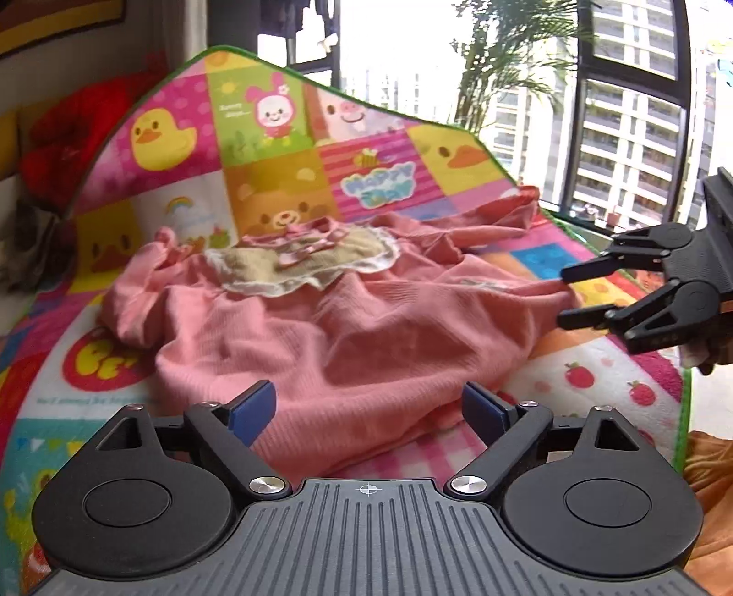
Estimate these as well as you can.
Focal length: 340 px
Given the small pink ribbed dress near (320, 321) and the colourful cartoon play mat near (274, 151), return the one closer to the camera.
The small pink ribbed dress, by the look of it.
the depth at the surface at (253, 51)? No need to be exact.
Somewhere near 0.97 m.
What's farther from the viewpoint: the surface at (433, 102) or the surface at (476, 254)?
The surface at (433, 102) is further.
Where along the depth axis is the surface at (367, 395), counting from the camera? No need to be exact.
0.19 m, roughly.
